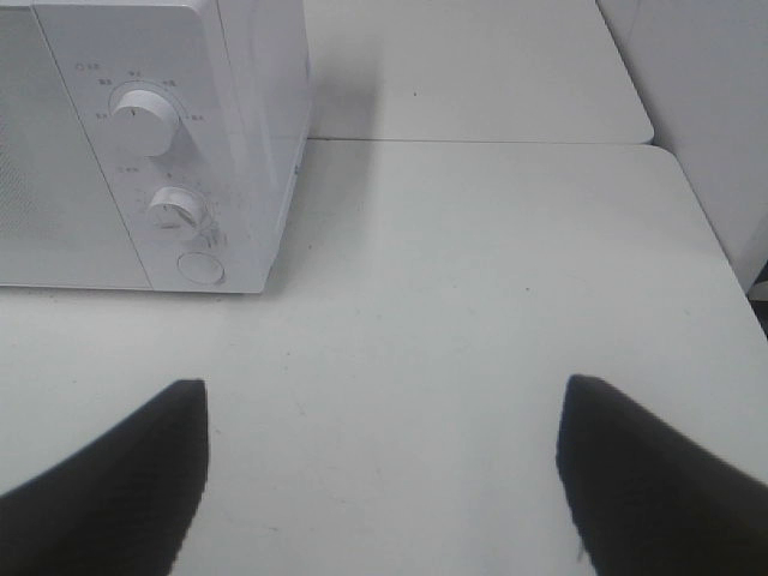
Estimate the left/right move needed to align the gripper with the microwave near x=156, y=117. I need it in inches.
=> left 5.1
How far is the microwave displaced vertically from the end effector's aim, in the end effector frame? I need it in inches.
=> up 1.1
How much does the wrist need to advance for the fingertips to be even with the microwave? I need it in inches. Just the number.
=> 10.5
